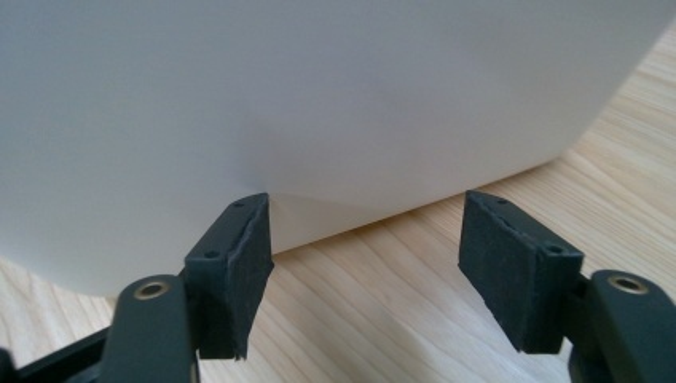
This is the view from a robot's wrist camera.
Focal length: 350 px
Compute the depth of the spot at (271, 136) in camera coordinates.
3.3 inches.
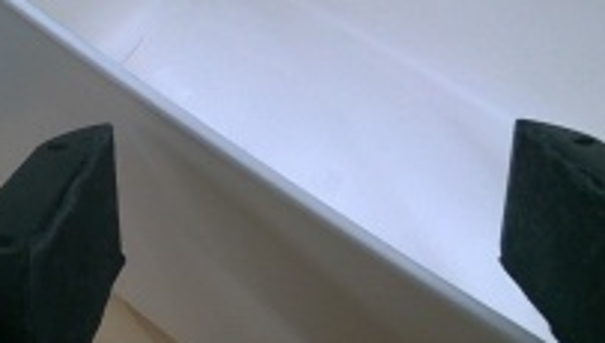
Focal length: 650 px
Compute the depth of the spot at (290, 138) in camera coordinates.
10.2 inches.
